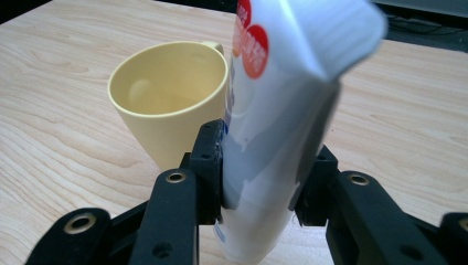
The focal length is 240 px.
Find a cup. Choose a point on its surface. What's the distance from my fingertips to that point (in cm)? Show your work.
Where the fingertips would meet: pixel (252, 146), depth ~ 11.2 cm
Cup: pixel (166, 87), depth ~ 21.9 cm
Forward = object depth - fingertip depth = 21.9 - 11.2 = 10.7 cm
Right of the fingertips ~ -7.0 cm
Down from the fingertips ~ -4.7 cm
Straight-line distance = sqrt(forward**2 + right**2 + down**2) = sqrt(10.7**2 + (-7.0)**2 + (-4.7)**2) = 13.6 cm
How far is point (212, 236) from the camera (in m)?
0.196
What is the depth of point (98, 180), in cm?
23.6
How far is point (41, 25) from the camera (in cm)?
46.3
